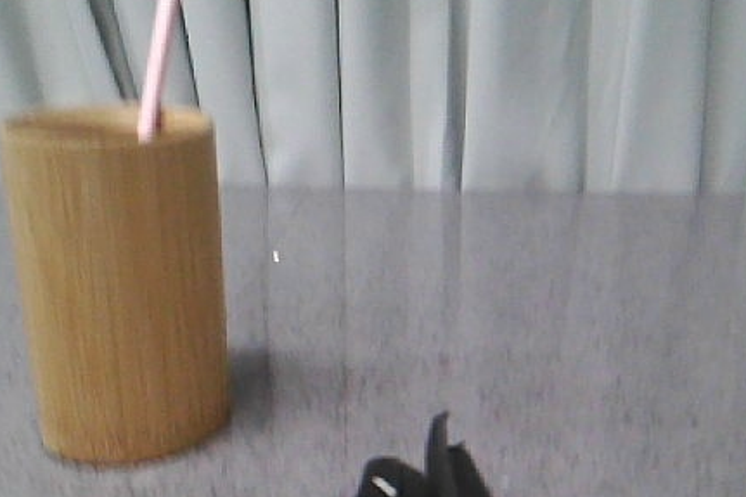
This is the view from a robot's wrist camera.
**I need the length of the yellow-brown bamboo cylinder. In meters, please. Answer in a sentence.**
In the real world, the longest dimension of the yellow-brown bamboo cylinder is about 0.152 metres.

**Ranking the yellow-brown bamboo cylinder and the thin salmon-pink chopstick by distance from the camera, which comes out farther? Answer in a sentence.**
Between the thin salmon-pink chopstick and the yellow-brown bamboo cylinder, the one that lies farther from the camera is the thin salmon-pink chopstick.

